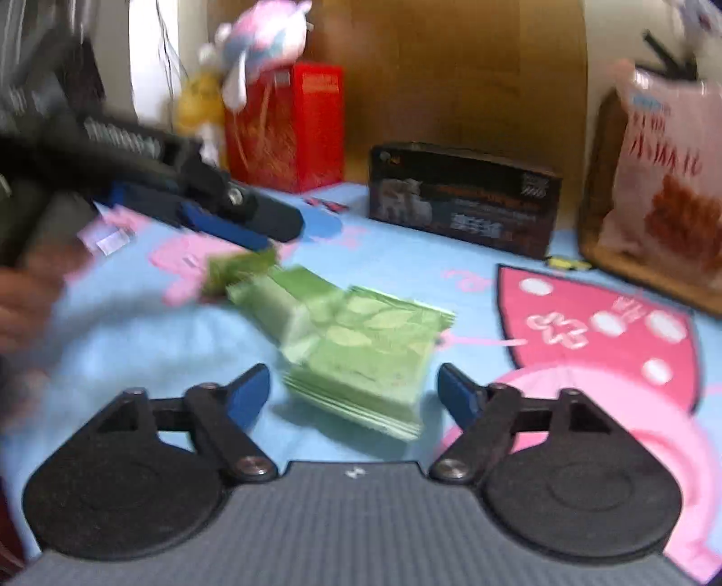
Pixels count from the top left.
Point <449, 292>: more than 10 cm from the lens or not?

Yes

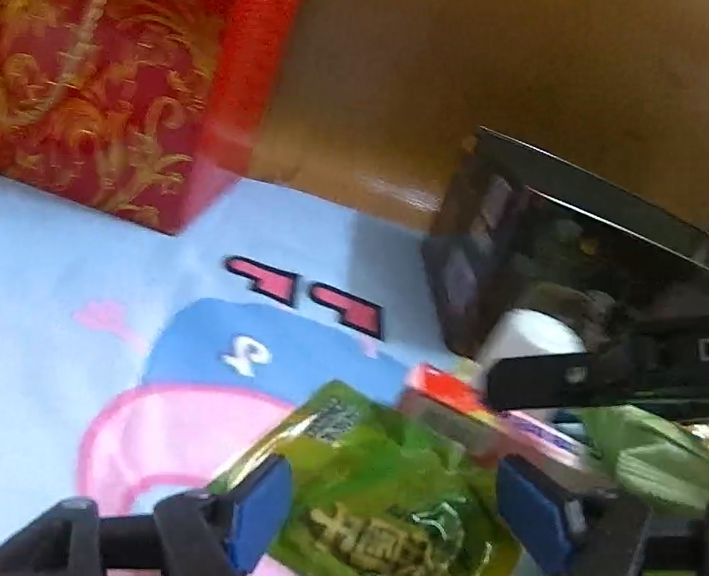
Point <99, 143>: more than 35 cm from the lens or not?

No

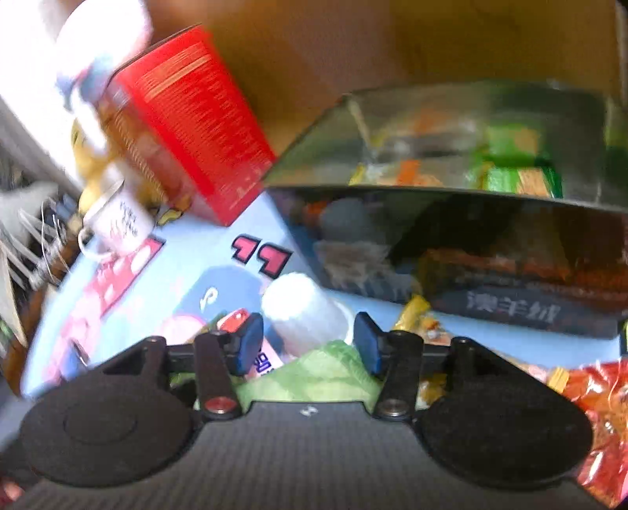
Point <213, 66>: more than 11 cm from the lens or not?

Yes

